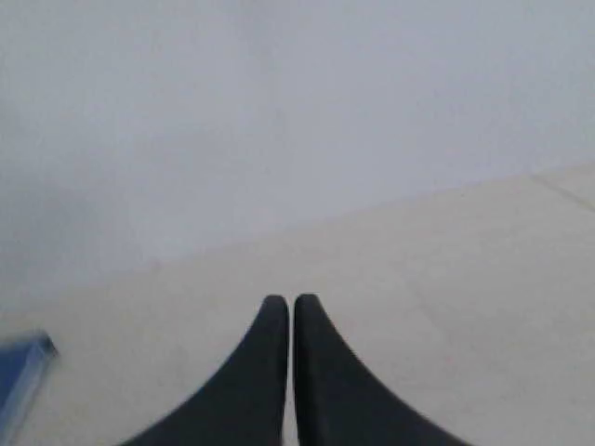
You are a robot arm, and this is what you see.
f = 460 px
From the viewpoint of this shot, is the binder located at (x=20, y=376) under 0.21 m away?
Nope
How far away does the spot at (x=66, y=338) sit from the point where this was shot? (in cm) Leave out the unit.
64.0
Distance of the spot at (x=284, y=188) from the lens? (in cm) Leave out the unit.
66.3
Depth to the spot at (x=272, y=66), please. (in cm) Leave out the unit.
59.0
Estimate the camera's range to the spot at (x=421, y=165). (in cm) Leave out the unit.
66.3
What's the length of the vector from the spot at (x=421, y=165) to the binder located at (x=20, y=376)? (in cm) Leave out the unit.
56.7
